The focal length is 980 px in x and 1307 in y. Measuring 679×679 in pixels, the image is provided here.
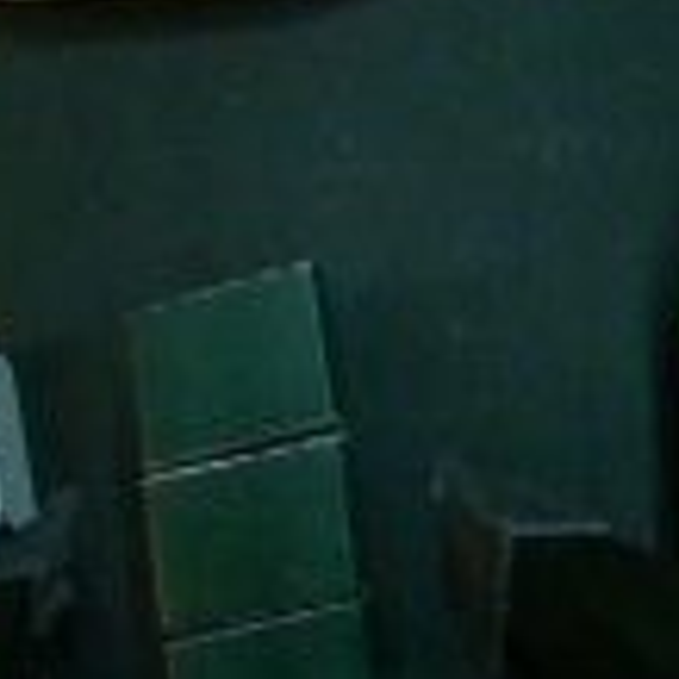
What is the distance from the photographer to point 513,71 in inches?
8.78

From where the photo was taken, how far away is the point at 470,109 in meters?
0.222

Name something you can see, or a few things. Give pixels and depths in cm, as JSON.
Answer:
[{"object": "green sushi roll", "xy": [258, 644], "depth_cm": 17.7}]

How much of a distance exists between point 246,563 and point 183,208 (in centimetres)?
7.1

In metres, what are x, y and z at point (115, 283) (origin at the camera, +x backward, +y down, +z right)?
(-0.221, -0.010, -0.052)

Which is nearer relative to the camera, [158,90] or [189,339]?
[189,339]

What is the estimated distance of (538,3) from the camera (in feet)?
0.737

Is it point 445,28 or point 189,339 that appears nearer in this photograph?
point 189,339

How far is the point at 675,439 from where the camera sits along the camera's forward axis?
211mm

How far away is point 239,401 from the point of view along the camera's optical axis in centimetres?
18.4

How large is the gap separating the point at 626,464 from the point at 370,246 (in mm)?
64

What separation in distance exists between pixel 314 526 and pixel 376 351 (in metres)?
0.046

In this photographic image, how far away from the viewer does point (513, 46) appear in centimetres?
22.4

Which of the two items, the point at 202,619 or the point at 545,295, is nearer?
the point at 202,619

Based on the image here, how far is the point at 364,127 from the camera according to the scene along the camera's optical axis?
8.78 inches

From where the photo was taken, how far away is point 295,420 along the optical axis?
0.599 ft

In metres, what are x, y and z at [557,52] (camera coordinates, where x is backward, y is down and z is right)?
(-0.223, -0.047, 0.047)

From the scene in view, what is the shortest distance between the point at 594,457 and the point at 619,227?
3.7cm
